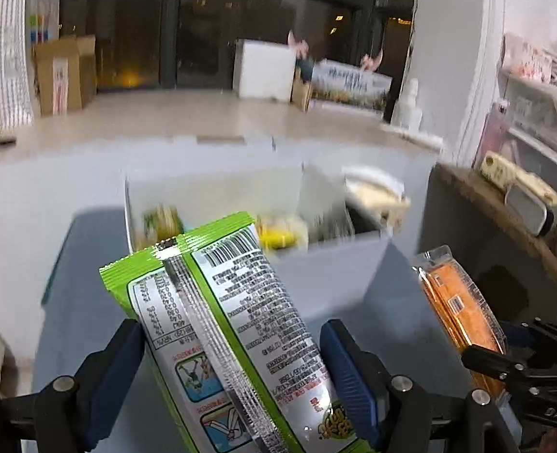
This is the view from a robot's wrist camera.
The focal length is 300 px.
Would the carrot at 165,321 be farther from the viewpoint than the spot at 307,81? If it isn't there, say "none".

none

Find the depth of the green packet at 239,360. Report lengths in mm. Just the number. If it isn't there, say "none".

98

